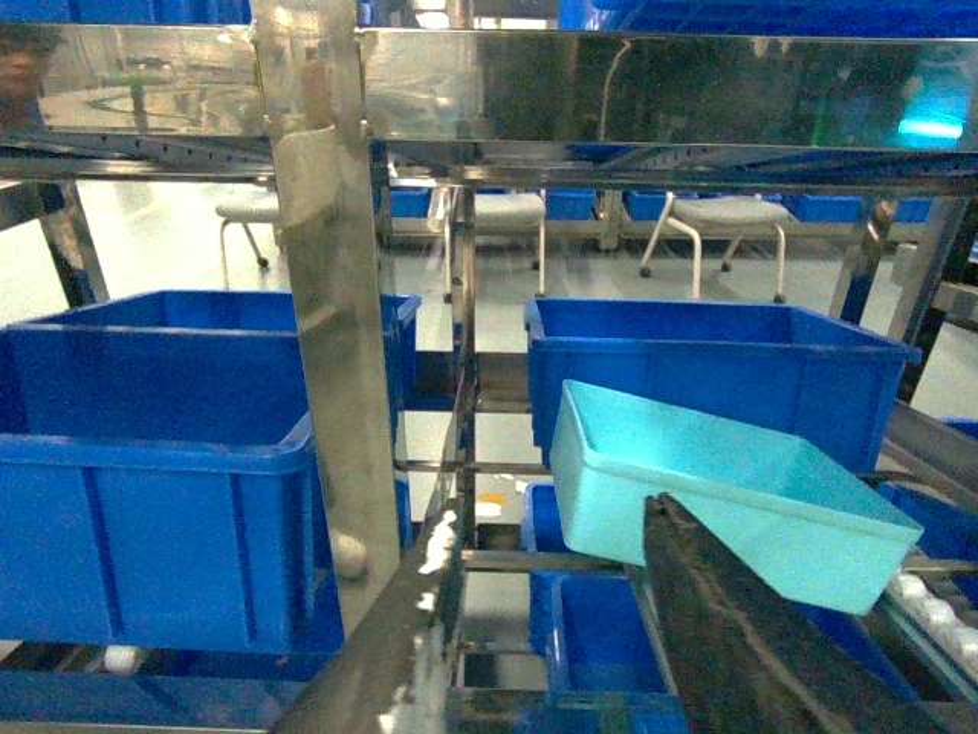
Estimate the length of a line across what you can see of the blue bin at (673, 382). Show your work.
Actual span ≈ 46.5 cm
Opposite edges: (529, 377), (894, 391)
Apparent span = √((894 - 529)² + (391 - 377)²) = 365 px
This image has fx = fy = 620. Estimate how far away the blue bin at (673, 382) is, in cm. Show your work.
Depth = focal length × actual span / apparent span = 620 × 46.5 / 365 = 79.0 cm
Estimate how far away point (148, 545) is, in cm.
42.1
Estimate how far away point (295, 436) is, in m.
0.424
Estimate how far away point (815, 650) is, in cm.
6.5
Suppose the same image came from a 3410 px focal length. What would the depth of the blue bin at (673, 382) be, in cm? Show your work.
Depth = focal length × actual span / apparent span = 3410 × 46.5 / 365 = 434.4 cm
